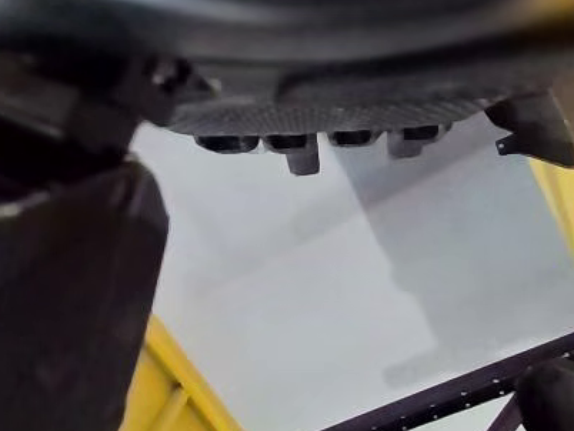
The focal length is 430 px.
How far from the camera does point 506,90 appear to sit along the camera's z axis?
0.061 m

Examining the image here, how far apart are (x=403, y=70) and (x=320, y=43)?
0.49 inches

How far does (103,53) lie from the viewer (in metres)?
0.045

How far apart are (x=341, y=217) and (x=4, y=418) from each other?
2.650 feet

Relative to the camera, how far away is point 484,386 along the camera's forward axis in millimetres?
647

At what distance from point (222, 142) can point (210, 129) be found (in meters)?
0.031

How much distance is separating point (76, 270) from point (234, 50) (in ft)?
0.096

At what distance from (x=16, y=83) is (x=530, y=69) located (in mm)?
59

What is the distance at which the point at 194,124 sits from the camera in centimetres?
7.7

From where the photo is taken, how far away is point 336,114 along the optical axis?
7.6 centimetres

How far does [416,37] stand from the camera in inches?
1.87

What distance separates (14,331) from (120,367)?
0.057 feet

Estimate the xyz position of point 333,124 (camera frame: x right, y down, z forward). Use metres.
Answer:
(0.009, -0.017, 0.085)

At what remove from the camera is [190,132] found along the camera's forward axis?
8.1cm

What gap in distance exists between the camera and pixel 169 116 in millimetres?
69

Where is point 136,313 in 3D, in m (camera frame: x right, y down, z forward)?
(-0.019, 0.012, 0.054)

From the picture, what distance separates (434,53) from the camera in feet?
0.166

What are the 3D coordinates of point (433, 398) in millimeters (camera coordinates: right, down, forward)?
(230, 288, 665)
